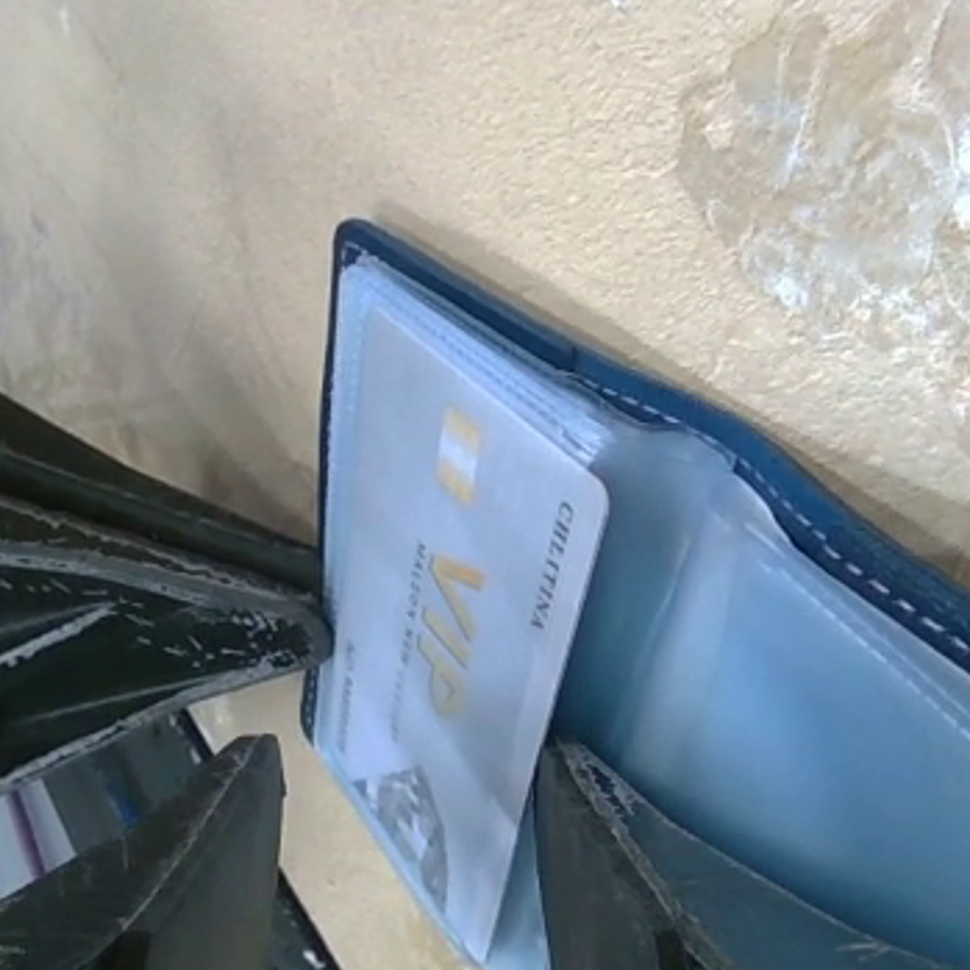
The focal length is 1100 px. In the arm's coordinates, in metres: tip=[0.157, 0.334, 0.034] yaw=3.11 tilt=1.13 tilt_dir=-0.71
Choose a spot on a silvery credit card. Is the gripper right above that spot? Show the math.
Silvery credit card: pixel (465, 515)
Going straight down, the gripper lands at: (477, 742)
Offset right in the image ≈ 0.001 m
Offset up in the image ≈ 0.033 m
Image right, in the arm's axes = (cos(yaw), sin(yaw)) = (cos(3.11), sin(3.11)) = (-1.000, 0.032)
Image up, in the arm's axes = (-sin(yaw), cos(yaw)) = (-0.032, -1.000)
Move = offset right × image right + offset up × image up = 0.001 × (-1.000, 0.032) + 0.033 × (-0.032, -1.000) = (-0.002, -0.033) m
Target = tip + move = (0.157, 0.334) + (-0.002, -0.033) = (0.155, 0.301) m
Length of the move = √((-0.002)² + (-0.033)²) = 0.033 m
Lined up (within 0.02 m)? 0.033 ≥ 0.02, so no
